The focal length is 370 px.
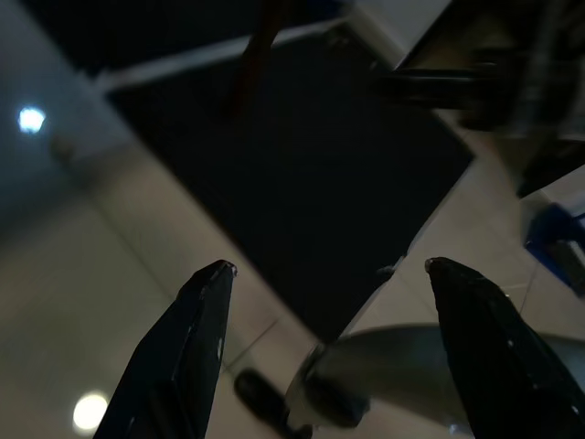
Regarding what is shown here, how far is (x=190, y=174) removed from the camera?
870mm

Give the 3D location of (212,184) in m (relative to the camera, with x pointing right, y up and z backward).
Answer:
(-0.196, 0.081, -0.882)

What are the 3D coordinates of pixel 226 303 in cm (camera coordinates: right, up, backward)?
(-1.9, -2.3, -10.2)

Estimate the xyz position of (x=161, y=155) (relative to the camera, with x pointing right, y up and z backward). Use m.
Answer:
(-0.311, 0.147, -0.865)

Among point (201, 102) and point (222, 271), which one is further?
point (201, 102)

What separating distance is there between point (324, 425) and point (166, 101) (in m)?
0.806

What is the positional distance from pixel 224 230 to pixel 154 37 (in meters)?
0.585

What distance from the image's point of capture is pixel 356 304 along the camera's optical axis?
915 mm

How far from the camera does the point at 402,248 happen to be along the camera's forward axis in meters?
1.084

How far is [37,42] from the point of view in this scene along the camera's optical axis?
2.831 ft

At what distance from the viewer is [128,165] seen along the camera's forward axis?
834 mm

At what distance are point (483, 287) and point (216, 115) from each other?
96.9cm

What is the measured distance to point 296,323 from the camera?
0.837 m

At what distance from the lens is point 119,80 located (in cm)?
90.0

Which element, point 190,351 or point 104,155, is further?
point 104,155

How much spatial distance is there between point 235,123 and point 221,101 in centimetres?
7.3

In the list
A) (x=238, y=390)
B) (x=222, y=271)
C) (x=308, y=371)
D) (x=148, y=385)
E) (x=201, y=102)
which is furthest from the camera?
(x=201, y=102)

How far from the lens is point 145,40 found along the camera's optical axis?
38.93 inches

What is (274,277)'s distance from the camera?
0.853 metres

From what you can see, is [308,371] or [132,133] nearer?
[308,371]

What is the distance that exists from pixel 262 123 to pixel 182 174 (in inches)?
12.03

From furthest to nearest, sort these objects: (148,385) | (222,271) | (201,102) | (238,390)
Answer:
(201,102), (238,390), (222,271), (148,385)

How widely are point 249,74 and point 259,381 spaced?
26.49 inches
